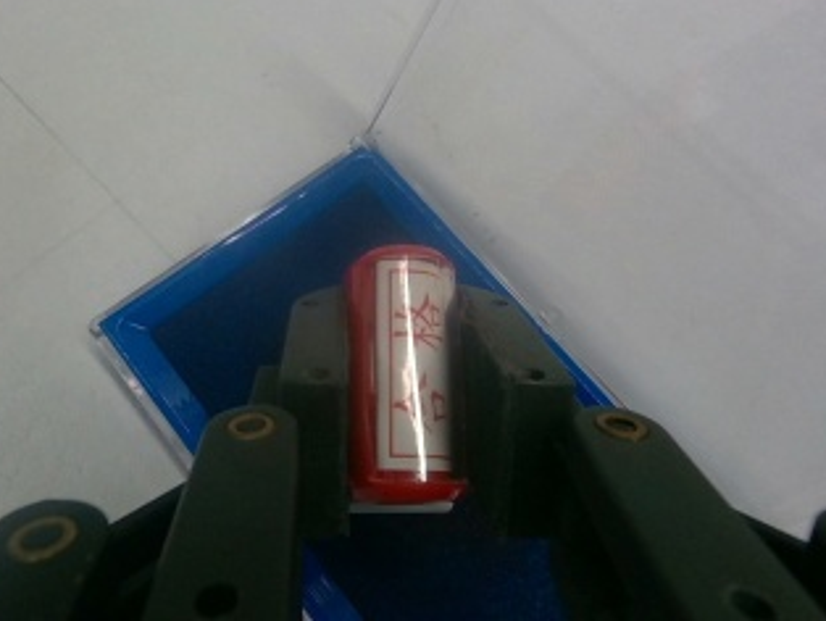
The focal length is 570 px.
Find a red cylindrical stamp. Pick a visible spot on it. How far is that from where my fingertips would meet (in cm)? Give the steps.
Where the fingertips would meet: at (394, 337), depth ~ 11.2 cm
Red cylindrical stamp: at (401, 293), depth ~ 10.1 cm
Ahead = object depth - fingertip depth = 10.1 - 11.2 = -1.1 cm
Right of the fingertips ~ 0.0 cm
Down from the fingertips ~ -0.8 cm
Distance = sqrt(ahead**2 + right**2 + down**2) = sqrt((-1.1)**2 + 0.0**2 + (-0.8)**2) = 1.4 cm
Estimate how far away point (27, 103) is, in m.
0.169
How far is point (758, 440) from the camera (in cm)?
15.6
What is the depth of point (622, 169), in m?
0.178
